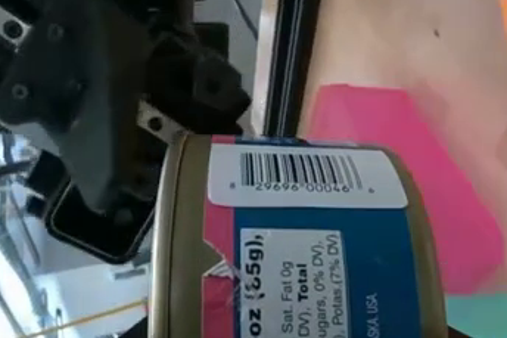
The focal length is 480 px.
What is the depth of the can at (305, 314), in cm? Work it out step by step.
Real size ≈ 4.4 cm
Edge pixels: (151, 310), (444, 318)
Size in pixels = sqrt((444 - 151)^2 + (318 - 310)^2) = 293 px
Distance from the camera = focal length * real size / size in pixels = 480 * 4.4 / 293 = 7.2 cm
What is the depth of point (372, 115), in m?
0.368
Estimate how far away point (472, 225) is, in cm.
32.0
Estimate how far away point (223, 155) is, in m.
0.084
